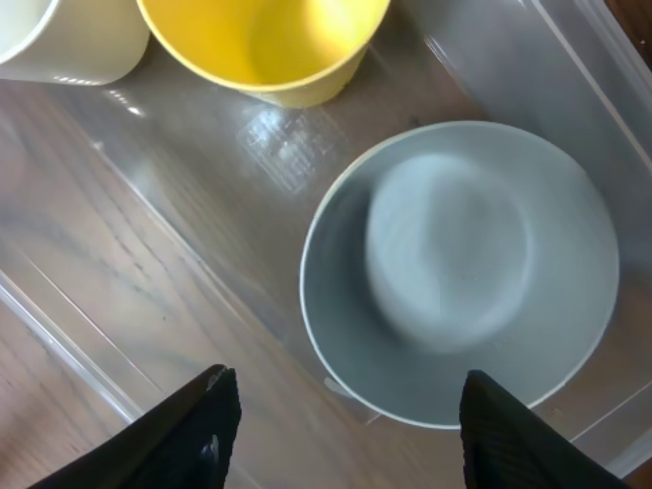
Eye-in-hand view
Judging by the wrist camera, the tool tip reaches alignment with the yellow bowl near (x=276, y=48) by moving up.
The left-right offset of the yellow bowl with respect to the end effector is thirty-three millimetres left.
